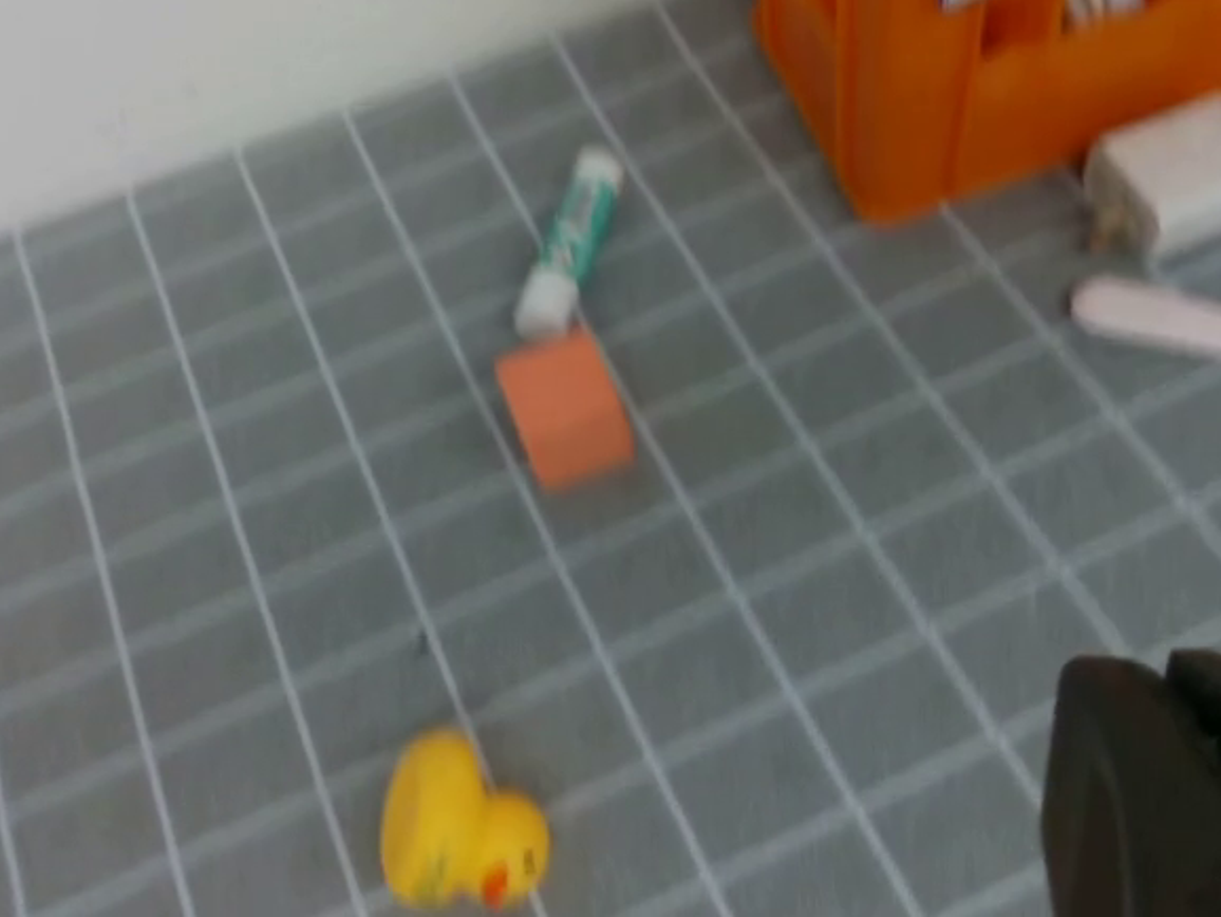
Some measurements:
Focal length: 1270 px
At full length, the small orange cube measures close to 52 mm.
A grasp on the small orange cube requires a jaw opening of about 36 mm.
